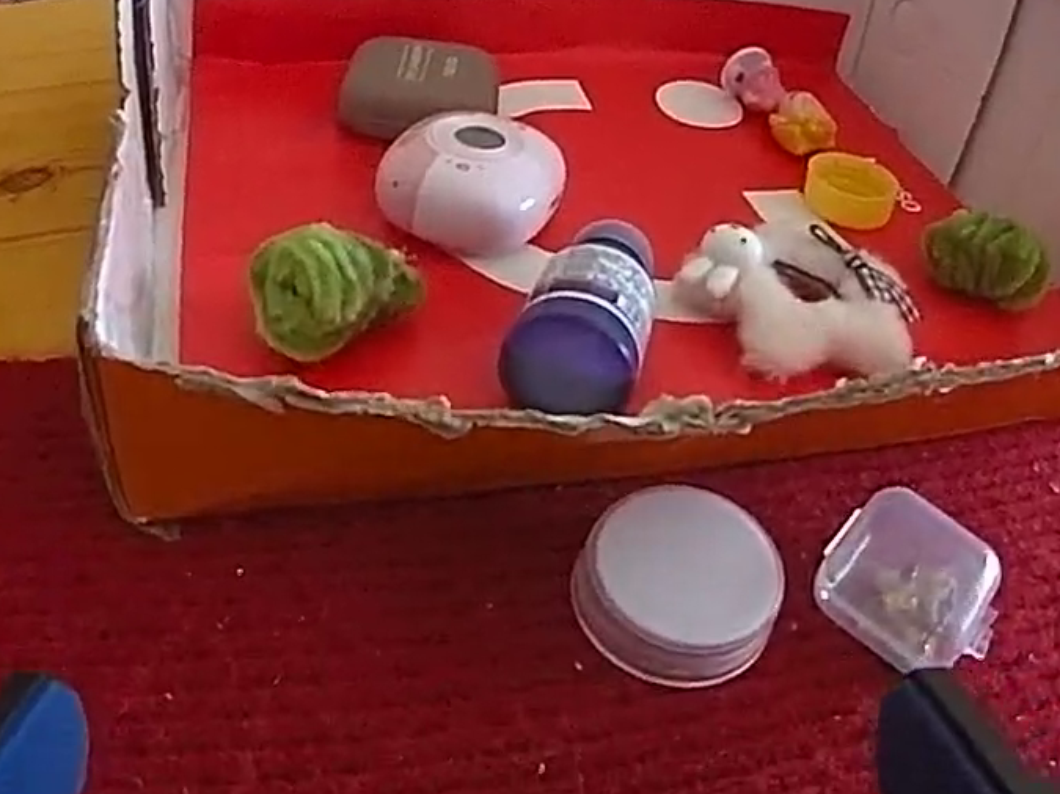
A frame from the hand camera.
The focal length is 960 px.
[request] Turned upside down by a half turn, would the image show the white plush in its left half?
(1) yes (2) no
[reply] (1)
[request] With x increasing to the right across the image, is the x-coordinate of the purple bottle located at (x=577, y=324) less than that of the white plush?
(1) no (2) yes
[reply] (2)
